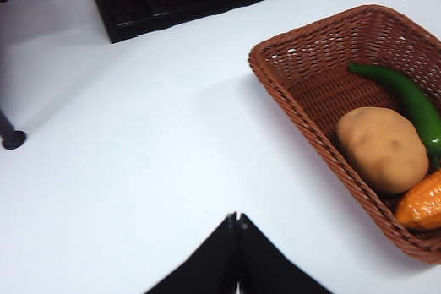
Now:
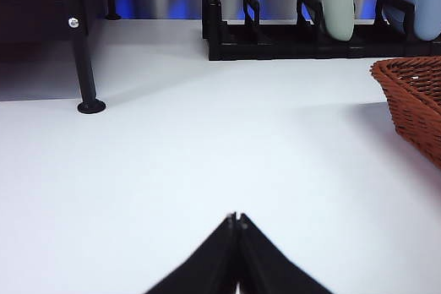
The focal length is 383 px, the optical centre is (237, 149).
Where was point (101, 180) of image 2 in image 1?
[43, 221]
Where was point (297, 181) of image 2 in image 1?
[202, 179]
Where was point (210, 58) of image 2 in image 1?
[112, 40]
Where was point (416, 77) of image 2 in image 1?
[292, 49]
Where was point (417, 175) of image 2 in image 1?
[297, 147]
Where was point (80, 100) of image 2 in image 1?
[0, 137]
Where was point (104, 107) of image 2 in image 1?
[25, 138]
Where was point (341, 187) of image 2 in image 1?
[237, 176]
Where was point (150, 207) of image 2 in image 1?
[88, 238]
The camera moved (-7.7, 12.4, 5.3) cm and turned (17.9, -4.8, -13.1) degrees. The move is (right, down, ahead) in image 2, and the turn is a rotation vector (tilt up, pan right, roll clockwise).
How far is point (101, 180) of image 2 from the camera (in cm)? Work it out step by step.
In image 1: (43, 221)
Lens distortion: small
Corrected for the turn = (43, 221) rotated by (-17.9, 4.8, 13.1) degrees = (40, 302)
Parallax in y = 302 - 180 = 122 px
Pixels from centre = 302 - 149 = 153 px
Depth = (focal length * move down - pixels from centre * move ahead) / parallax = (383 * 12.4 - 153 * 5.3) / 122 = (4749.2 - 810.9) / 122 = 3938.3 / 122 = 32.3 cm
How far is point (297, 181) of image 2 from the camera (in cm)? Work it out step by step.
In image 1: (202, 179)
Lens distortion: small
Corrected for the turn = (202, 179) rotated by (-17.9, 4.8, 13.1) degrees = (212, 299)
Parallax in y = 299 - 181 = 118 px
Pixels from centre = 299 - 149 = 150 px
Depth = (focal length * move down - pixels from centre * move ahead) / parallax = (383 * 12.4 - 150 * 5.3) / 118 = (4749.2 - 795) / 118 = 3954.2 / 118 = 33.5 cm
